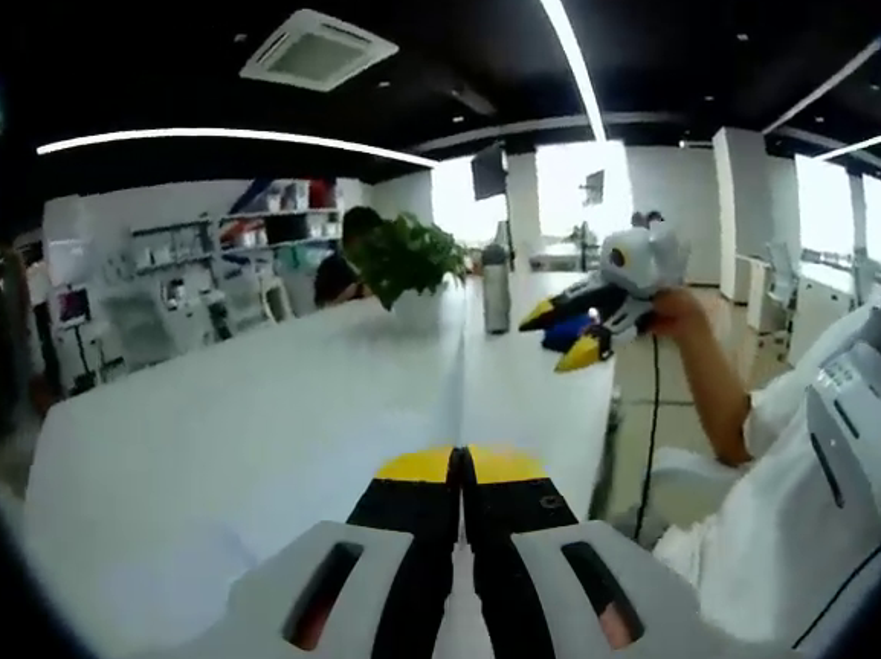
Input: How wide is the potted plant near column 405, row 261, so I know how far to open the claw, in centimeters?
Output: Width-wise, the potted plant near column 405, row 261 comes in at 25.4 cm.
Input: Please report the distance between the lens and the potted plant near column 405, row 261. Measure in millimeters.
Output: The estimated depth of the potted plant near column 405, row 261 from the camera is 850 mm.
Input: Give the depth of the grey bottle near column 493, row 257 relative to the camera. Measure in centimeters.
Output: From the viewpoint of this photo, the grey bottle near column 493, row 257 is 83.7 cm away.
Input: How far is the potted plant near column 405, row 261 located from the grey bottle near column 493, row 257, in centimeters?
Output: Between the potted plant near column 405, row 261 and the grey bottle near column 493, row 257, the distance is 23.5 cm.
